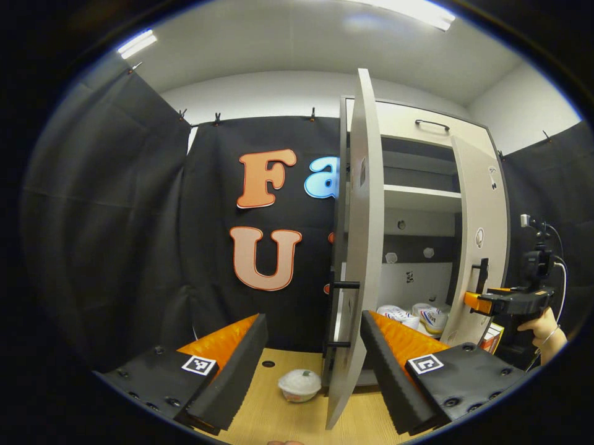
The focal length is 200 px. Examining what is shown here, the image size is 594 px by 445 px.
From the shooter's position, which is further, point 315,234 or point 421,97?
point 421,97

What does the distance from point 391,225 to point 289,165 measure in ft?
1.751

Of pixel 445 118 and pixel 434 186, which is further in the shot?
pixel 434 186

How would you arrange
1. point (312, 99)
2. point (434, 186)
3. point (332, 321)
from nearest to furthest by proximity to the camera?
point (332, 321), point (434, 186), point (312, 99)

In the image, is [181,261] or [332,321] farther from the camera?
[181,261]

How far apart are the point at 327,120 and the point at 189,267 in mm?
1075

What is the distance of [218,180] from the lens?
87.8 cm

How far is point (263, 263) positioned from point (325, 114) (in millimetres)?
1076

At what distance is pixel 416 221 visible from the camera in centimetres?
67.9

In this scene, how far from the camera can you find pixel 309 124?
91.6 cm

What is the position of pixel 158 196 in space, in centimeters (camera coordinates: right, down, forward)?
(-61.6, -12.8, 71.2)

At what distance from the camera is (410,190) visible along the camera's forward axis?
464 millimetres

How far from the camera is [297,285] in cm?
82.7

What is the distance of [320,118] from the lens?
924 mm

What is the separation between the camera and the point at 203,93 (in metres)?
1.204

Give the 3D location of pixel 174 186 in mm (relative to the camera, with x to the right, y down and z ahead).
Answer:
(-588, -195, 804)

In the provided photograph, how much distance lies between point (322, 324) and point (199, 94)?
2.078 meters

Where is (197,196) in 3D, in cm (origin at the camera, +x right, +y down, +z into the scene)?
(-46.6, -13.5, 83.1)

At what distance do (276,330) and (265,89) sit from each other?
174.4 cm

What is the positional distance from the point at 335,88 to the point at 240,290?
1.570 m

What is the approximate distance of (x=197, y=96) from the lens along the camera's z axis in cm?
120.7

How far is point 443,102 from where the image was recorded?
1177 mm

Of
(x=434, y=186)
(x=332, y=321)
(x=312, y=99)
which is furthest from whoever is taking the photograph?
(x=312, y=99)
